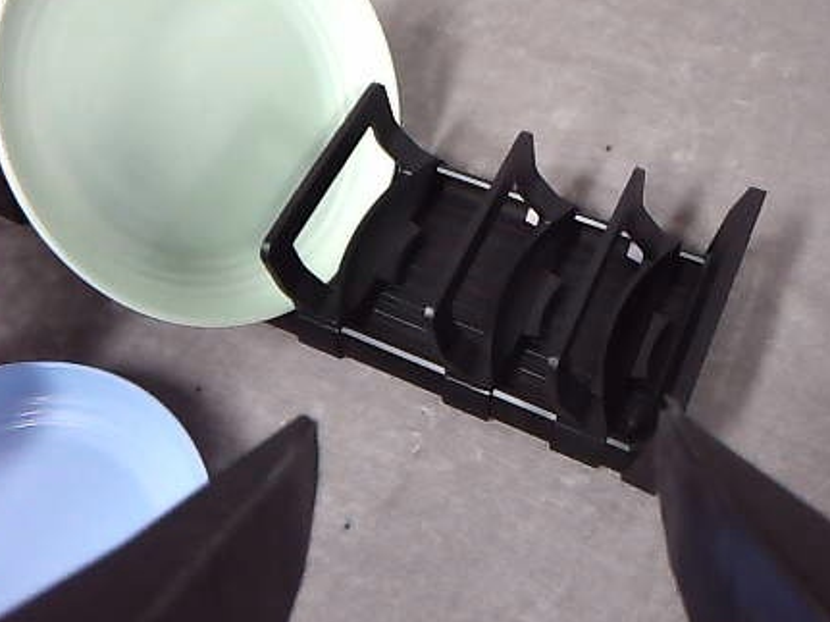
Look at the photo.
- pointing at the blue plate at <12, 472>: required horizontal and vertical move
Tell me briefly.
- Approximately 21.5 cm left and 17.3 cm down.
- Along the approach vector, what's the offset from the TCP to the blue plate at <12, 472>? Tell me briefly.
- 22.7 cm more.
